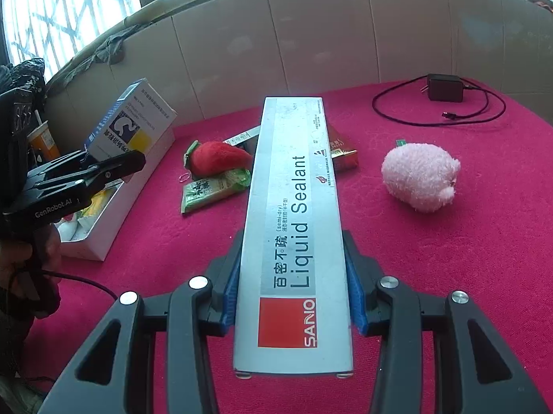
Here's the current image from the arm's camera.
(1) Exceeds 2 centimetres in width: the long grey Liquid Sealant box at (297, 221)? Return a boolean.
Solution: true
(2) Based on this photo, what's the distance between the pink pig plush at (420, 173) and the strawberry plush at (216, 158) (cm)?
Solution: 21 centimetres
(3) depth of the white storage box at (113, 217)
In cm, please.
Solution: 26 centimetres
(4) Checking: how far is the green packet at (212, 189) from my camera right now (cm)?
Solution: 28 centimetres
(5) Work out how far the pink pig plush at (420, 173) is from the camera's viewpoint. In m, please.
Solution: 0.19 metres
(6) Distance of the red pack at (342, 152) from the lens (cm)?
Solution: 27 centimetres
